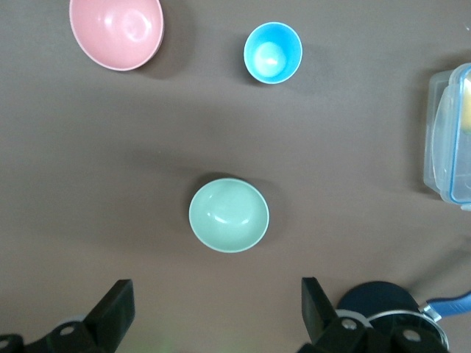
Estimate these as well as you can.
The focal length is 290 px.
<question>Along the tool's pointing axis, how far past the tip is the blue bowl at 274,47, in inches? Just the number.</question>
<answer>11.5</answer>
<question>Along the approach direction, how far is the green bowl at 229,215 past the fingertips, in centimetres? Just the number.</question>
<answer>35.6</answer>
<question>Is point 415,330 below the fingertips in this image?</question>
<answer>yes</answer>
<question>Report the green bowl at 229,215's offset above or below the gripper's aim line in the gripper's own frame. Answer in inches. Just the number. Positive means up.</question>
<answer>-2.0</answer>
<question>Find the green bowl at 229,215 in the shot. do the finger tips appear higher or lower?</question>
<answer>lower</answer>
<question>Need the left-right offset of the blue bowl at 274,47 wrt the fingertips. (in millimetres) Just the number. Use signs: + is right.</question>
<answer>+69</answer>
